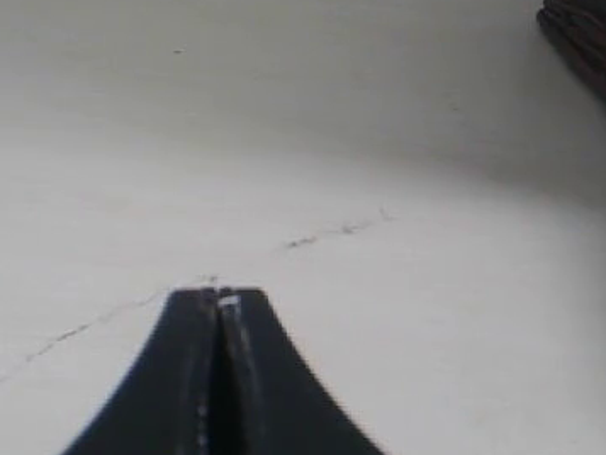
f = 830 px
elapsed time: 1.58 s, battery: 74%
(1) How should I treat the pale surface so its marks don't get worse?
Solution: Wipe it gently, without scraping
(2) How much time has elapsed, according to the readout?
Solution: 1.58 s
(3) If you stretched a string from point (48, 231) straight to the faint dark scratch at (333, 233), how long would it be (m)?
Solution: 0.131 m
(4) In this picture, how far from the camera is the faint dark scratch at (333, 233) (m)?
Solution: 0.393 m
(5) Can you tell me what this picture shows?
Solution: It is a blurry close view of a plain pale surface with some thin marks, a dark gripper at the bottom and a dark object in the upper right corner.
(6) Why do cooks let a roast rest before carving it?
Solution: Resting helps the meat keep more of its juices when it is cut.
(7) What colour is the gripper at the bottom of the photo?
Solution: Dark grey or black
